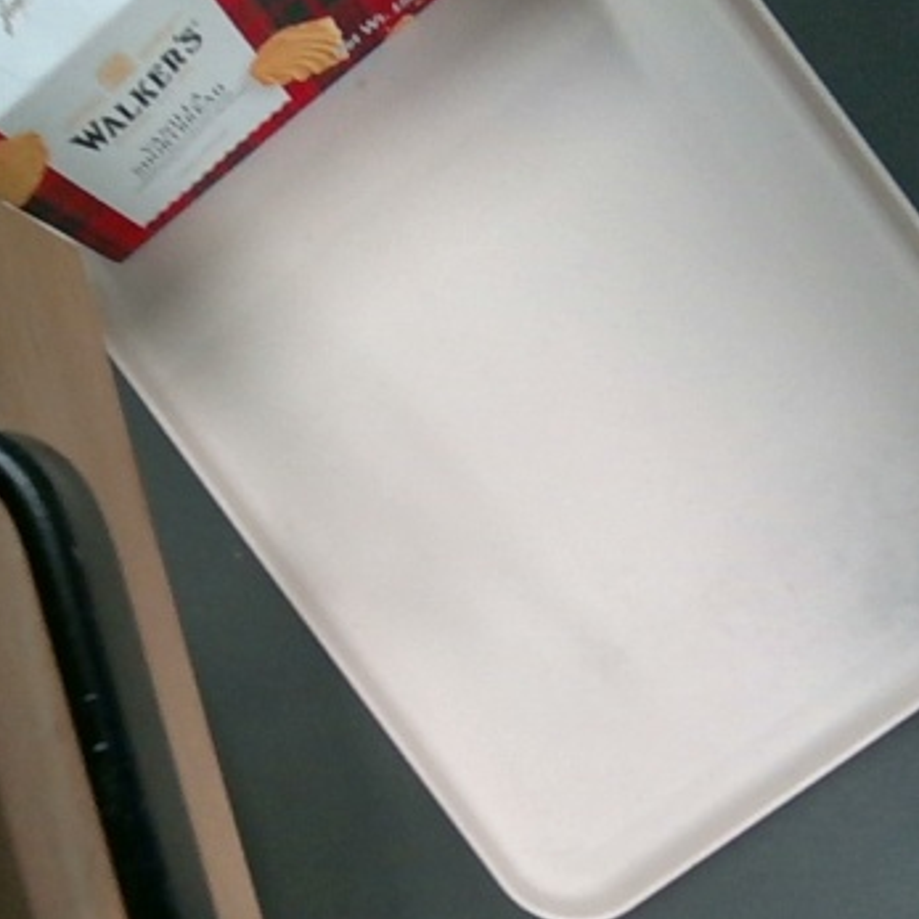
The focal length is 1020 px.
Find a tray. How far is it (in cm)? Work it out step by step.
Pixel: (568, 358)
Edges: (357, 72), (855, 751)
Apparent size = sqrt((855 - 357)^2 + (751 - 72)^2) = 842 px
Actual size ≈ 31.6 cm
Distance = focal length * actual size / apparent size = 1020 * 31.6 / 842 = 38.3 cm
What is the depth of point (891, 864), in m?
0.388
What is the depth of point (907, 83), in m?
0.367
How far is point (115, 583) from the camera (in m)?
0.135
